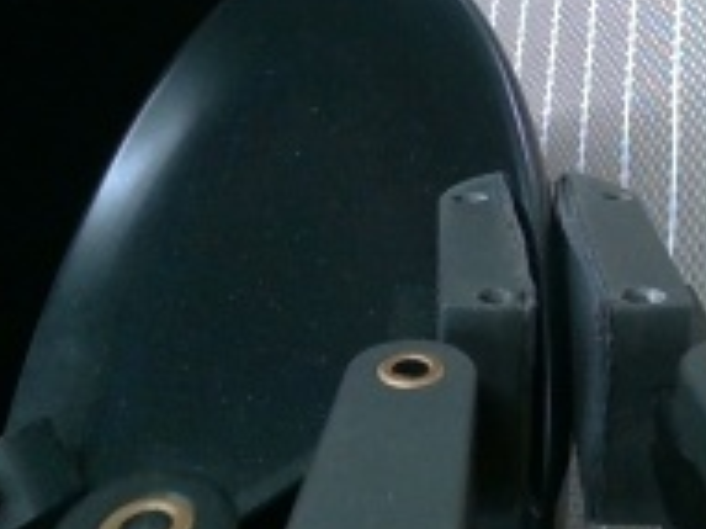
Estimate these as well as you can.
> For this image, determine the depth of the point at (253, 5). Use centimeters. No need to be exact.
I'd say 20 cm.
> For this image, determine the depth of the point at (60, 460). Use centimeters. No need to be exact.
I'd say 23 cm.
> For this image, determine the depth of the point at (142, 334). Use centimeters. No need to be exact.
I'd say 23 cm.
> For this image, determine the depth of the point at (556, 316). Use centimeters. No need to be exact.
I'd say 9 cm.
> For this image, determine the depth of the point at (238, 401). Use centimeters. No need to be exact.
I'd say 20 cm.
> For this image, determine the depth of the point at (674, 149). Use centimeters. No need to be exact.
I'd say 15 cm.
